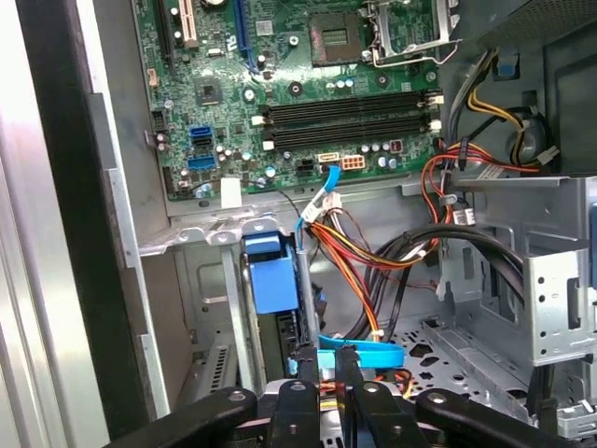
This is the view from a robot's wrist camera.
<question>Which lies at a shorter distance from the camera: the motherboard @ (309, 104) or the disk @ (270, 276)?</question>
<answer>disk</answer>
<question>closest to cam between the spot at (104, 298) and the spot at (229, 148)?</question>
<answer>spot at (104, 298)</answer>
<question>Looking at this photo, what's the depth of the spot at (139, 415) in inches? Leave out the unit.</question>
<answer>6.7</answer>
<question>Tell me which of the spot at (473, 53) and the spot at (544, 341) sits nearer to the lens.</question>
<answer>spot at (544, 341)</answer>
<question>Tell me the distance from the camera to the spot at (417, 93). (in inches) Leave out the unit.</question>
<answer>12.6</answer>
<question>Could you work out the distance between the disk @ (270, 276) and the motherboard @ (309, 104) in inches? Leave out the unit.</question>
<answer>7.2</answer>
<question>Please report the distance between the lens and the spot at (429, 349). (in inches) Leave out the unit.</question>
<answer>12.6</answer>
